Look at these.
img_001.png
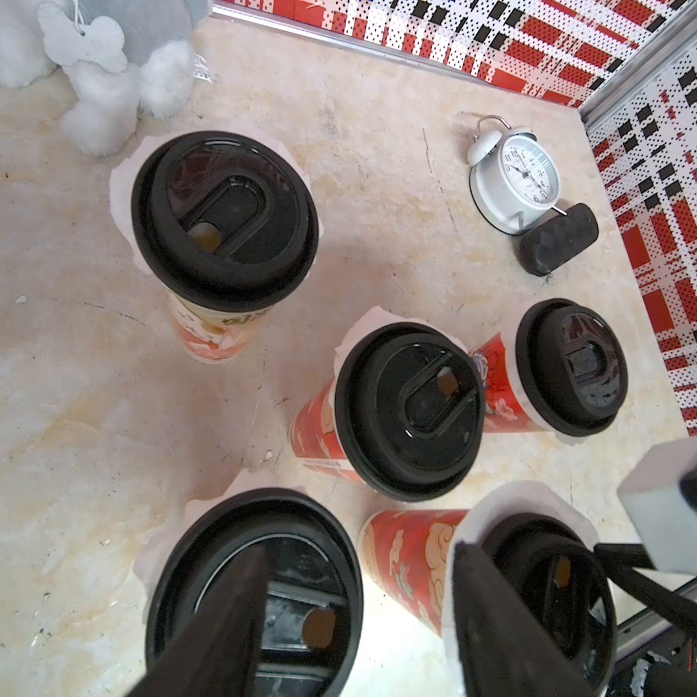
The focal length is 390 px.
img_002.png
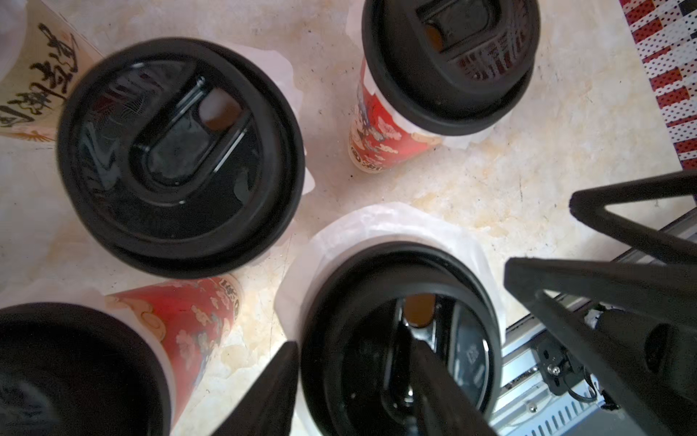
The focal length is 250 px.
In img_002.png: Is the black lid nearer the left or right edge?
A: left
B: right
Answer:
A
